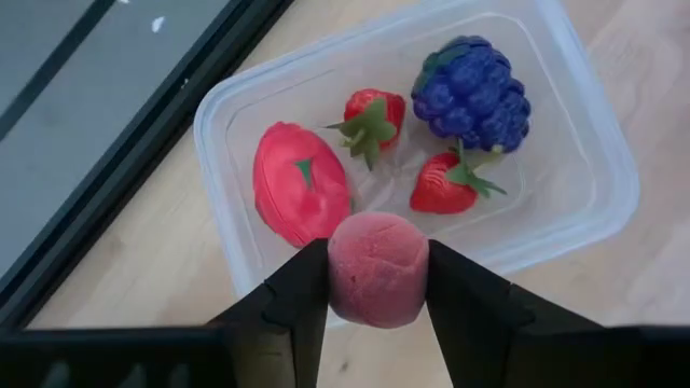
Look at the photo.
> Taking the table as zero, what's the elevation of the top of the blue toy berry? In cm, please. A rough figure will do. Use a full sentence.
Measured up from the table, the highest point of the blue toy berry is at 5 cm.
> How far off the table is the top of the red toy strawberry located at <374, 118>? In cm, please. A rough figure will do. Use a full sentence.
The top of the red toy strawberry located at <374, 118> is 3 cm above the table.
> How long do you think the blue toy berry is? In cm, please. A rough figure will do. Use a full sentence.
Measured end to end, the blue toy berry is approximately 6 cm.
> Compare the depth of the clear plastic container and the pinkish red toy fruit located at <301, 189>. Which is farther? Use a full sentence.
Comparing the pinkish red toy fruit located at <301, 189> and the clear plastic container, the more distant object is the clear plastic container.
